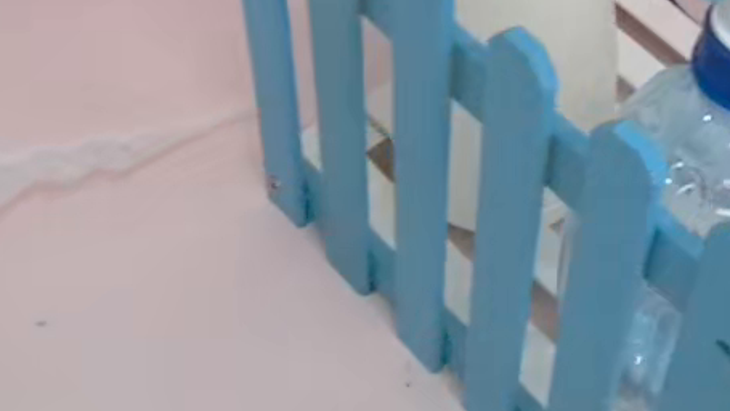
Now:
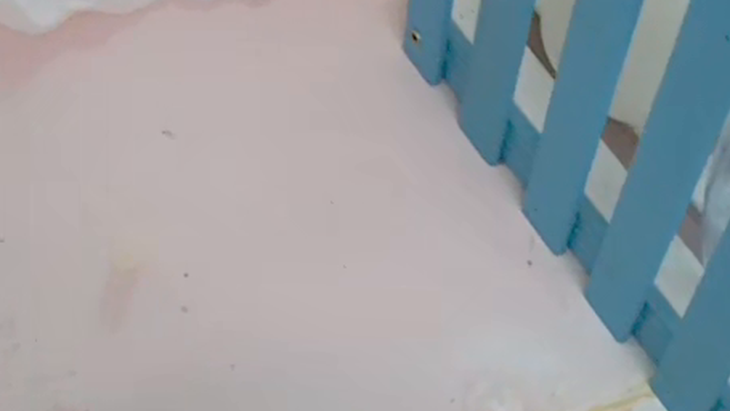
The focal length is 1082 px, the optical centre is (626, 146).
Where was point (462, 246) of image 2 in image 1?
[341, 381]
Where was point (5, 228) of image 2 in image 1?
out of view
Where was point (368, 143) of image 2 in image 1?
[240, 296]
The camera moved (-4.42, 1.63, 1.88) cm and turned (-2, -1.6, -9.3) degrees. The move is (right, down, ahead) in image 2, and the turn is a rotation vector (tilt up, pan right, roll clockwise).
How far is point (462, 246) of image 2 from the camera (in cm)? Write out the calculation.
Match in image 1: (341, 381)
Lens distortion: small, but non-square pixels can throw off triangulation
Depth by eye ≈ 36.4 cm
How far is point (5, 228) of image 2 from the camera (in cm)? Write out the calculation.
Match in image 1: out of view, so can't triangulate
Depth by eye ≈ 33.3 cm
